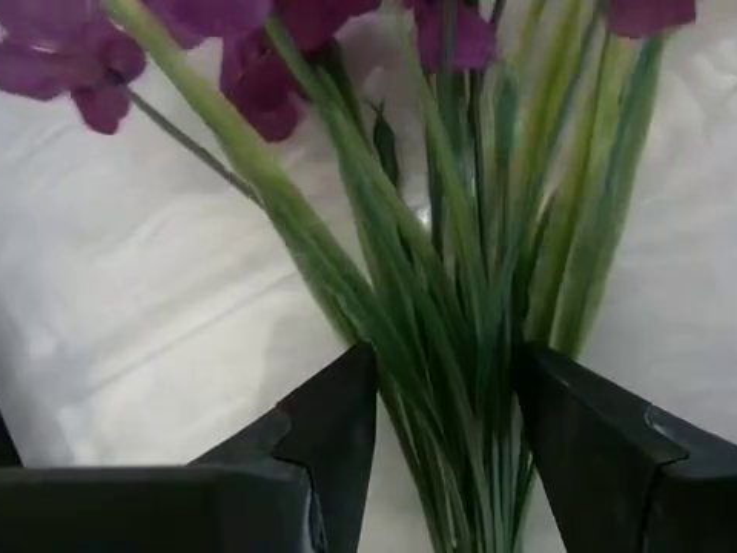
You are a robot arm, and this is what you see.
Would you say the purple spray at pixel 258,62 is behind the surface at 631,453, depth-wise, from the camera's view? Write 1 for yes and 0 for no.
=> 1
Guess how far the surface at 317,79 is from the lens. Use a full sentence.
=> Along the camera's viewing axis, the surface at 317,79 is 116 millimeters out.
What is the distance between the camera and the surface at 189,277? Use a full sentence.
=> The camera sees the surface at 189,277 at a depth of 121 millimeters.
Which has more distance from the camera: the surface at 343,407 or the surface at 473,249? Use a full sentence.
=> From the camera's viewpoint, the farther of the surface at 473,249 and the surface at 343,407 is the surface at 473,249.
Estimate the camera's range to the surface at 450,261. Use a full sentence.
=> The estimated depth of the surface at 450,261 from the camera is 112 millimeters.
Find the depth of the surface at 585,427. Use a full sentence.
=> The camera is separated from the surface at 585,427 by 72 millimeters.
